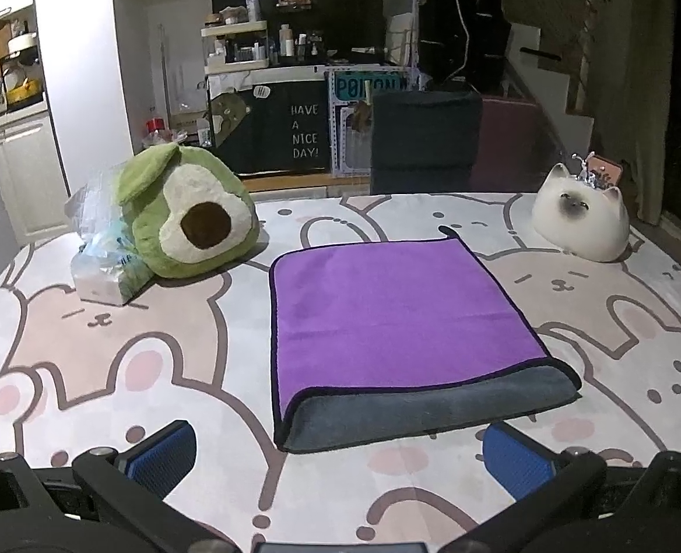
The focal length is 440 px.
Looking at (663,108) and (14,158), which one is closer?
(14,158)

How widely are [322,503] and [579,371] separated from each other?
12.08 inches

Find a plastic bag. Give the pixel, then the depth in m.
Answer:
(105, 260), 0.495 m

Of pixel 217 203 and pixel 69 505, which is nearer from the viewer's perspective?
pixel 69 505

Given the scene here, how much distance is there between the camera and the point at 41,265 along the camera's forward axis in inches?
24.59

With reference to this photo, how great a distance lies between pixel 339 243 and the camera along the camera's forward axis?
2.080 ft

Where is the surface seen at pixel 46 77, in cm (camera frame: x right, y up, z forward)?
(-147.5, 106.5, 167.6)

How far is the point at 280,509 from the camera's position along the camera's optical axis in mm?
296

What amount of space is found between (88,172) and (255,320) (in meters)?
2.056

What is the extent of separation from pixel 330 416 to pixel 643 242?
2.265 ft

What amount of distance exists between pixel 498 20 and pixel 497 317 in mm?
1999

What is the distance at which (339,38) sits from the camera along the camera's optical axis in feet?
7.322

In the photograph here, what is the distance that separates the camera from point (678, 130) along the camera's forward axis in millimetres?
2247

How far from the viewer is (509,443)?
0.117 meters

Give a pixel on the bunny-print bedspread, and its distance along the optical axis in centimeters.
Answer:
(106, 364), 42.9 centimeters

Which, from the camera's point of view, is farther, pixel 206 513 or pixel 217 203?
pixel 217 203

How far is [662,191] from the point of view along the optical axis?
2.433 meters

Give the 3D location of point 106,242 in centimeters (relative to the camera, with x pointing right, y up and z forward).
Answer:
(-30.2, 5.1, 50.7)

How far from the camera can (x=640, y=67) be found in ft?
7.519
